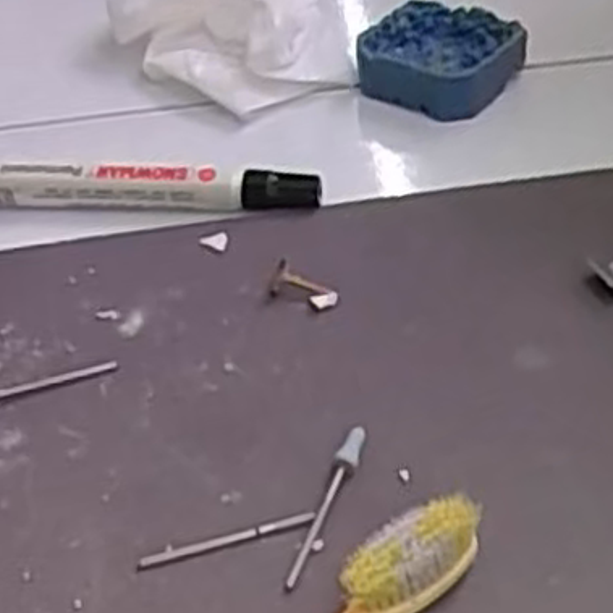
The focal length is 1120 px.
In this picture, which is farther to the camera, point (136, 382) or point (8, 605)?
point (136, 382)

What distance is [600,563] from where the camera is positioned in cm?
27.3

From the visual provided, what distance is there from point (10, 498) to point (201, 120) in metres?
0.185

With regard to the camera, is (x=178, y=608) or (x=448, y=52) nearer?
(x=178, y=608)

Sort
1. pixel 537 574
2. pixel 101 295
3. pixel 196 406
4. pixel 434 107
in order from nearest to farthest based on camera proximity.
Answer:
pixel 537 574 → pixel 196 406 → pixel 101 295 → pixel 434 107

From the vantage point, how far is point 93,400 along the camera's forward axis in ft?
1.062

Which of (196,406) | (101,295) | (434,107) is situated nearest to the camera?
(196,406)

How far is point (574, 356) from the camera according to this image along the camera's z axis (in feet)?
1.053

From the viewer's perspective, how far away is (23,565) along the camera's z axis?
28.3cm

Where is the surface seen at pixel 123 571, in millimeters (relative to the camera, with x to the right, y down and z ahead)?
(-44, 64, 279)

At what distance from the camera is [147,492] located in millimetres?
298

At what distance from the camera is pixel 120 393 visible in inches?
12.82

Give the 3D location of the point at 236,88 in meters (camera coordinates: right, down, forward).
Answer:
(-0.027, -0.085, 0.433)

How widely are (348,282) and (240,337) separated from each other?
4.1 cm

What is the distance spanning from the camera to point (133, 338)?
344 millimetres

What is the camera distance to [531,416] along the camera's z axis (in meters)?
0.305

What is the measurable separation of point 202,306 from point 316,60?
13.6 cm

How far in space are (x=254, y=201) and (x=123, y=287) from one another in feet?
0.185

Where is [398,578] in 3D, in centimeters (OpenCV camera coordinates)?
(2.1, 6.0, 25.4)

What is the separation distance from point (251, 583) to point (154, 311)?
105 millimetres

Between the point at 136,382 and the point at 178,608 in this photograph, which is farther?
the point at 136,382

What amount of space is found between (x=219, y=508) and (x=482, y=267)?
11.8 cm

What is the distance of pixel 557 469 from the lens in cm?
29.3
